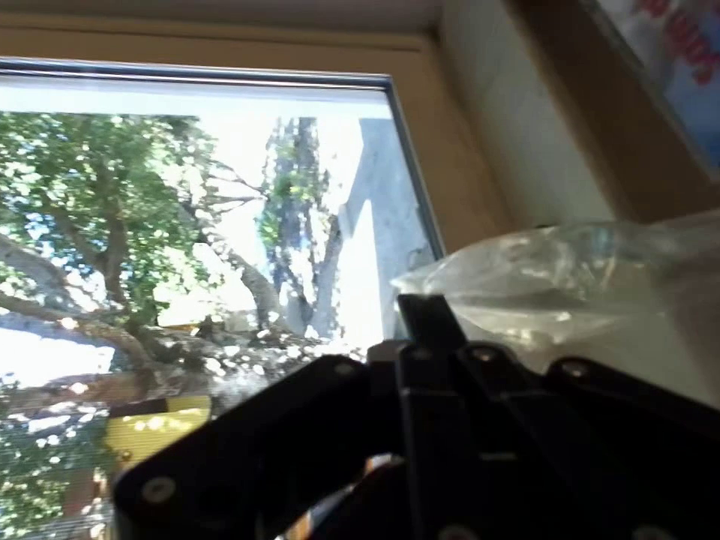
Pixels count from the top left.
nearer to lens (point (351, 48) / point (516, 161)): Point (516, 161)
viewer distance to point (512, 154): 41.1 cm
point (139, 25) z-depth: 43.6 cm
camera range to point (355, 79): 48.5 cm
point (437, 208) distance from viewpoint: 41.5 cm
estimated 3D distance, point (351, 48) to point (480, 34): 11.4 cm
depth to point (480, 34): 44.7 cm
